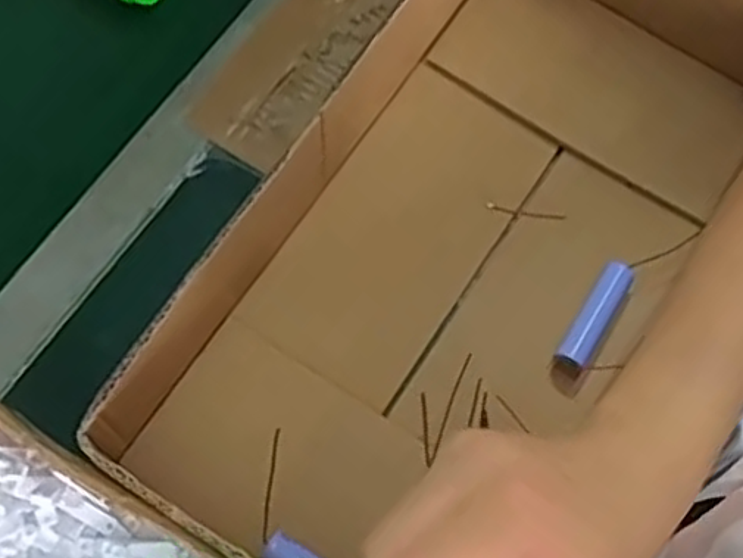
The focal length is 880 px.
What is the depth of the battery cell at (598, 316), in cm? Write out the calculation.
Edges: (627, 264), (565, 369)
True span ≈ 6.8 cm
Span in pixels = √((627 - 565)² + (369 - 264)²) = 122 px
Distance from the camera = focal length × true span / span in pixels = 880 × 6.8 / 122 = 49.0 cm
